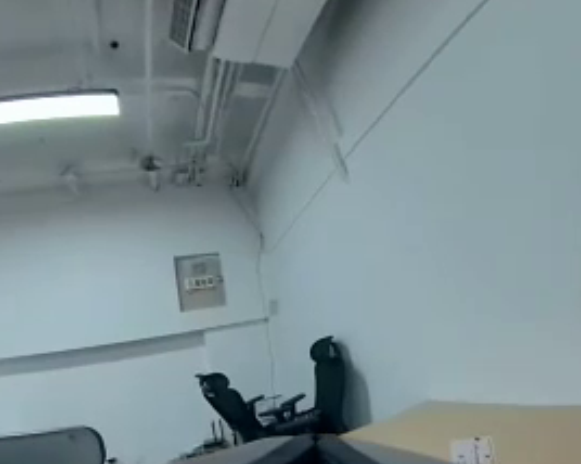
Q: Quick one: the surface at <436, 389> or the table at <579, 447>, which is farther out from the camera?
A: The surface at <436, 389>.
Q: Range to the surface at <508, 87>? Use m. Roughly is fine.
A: 0.93 m.
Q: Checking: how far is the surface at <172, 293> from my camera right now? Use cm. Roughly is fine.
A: 297 cm.
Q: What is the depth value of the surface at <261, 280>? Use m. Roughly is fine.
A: 3.28 m.
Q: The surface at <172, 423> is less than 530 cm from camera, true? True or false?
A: True.
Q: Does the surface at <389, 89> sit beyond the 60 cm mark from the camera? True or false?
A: True.
